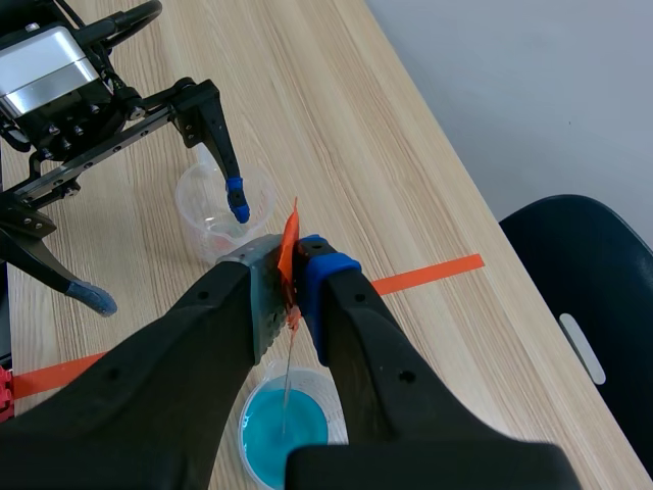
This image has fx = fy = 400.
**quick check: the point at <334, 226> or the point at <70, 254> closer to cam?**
point at <70, 254>

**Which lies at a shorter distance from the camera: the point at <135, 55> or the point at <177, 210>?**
point at <177, 210>

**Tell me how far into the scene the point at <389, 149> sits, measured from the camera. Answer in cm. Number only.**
60.6

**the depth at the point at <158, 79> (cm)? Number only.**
54.7

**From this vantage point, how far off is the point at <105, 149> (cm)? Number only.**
24.5

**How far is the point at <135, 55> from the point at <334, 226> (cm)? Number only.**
37.2

